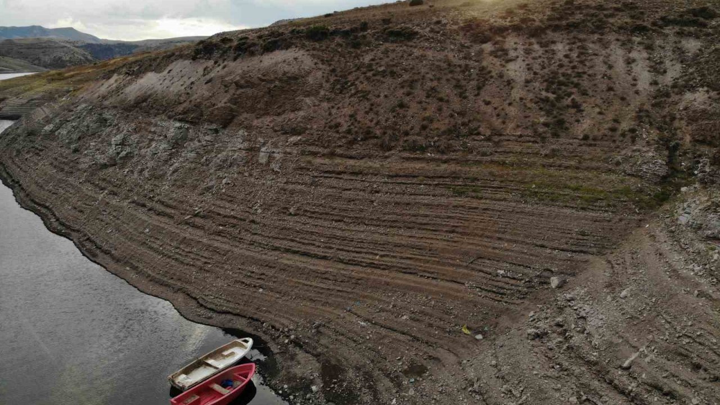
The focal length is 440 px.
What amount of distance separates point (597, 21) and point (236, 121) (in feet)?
106

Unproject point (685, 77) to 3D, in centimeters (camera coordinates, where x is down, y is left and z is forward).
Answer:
(-846, -2204, 2956)

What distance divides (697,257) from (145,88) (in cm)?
5570

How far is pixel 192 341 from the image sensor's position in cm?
2553

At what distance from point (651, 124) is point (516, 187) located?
975 cm

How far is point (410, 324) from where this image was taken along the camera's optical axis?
74.9 ft

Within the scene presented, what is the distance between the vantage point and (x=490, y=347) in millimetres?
20344

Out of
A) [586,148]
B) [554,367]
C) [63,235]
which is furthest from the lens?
[63,235]

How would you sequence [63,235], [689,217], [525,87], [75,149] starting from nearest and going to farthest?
[689,217] < [525,87] < [63,235] < [75,149]

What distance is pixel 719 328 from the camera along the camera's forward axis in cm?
1670

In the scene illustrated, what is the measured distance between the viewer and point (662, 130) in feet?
89.5

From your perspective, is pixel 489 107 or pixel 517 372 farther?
pixel 489 107

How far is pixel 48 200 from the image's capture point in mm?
46250

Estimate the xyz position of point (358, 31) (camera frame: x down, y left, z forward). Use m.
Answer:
(-17.53, 0.20, 44.75)

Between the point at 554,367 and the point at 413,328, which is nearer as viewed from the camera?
the point at 554,367

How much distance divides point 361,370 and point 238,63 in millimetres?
36567

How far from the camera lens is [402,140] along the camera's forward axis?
107ft

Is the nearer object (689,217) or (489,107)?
(689,217)

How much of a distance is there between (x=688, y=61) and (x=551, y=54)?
9066 mm

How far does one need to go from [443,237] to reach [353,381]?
9.86 m

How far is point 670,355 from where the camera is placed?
16.8 metres

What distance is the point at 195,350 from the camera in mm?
24844

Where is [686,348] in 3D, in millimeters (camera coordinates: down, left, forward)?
(5582, -12486, 16719)
